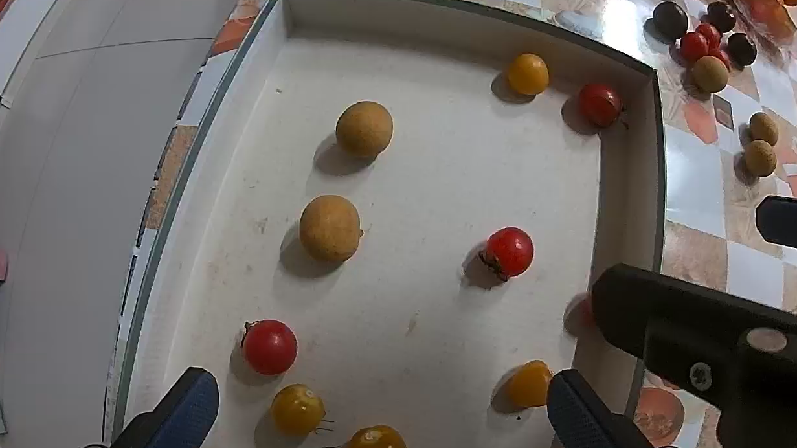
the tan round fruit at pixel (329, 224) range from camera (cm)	15.8
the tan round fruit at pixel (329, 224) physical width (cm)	2.5
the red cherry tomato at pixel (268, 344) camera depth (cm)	15.5
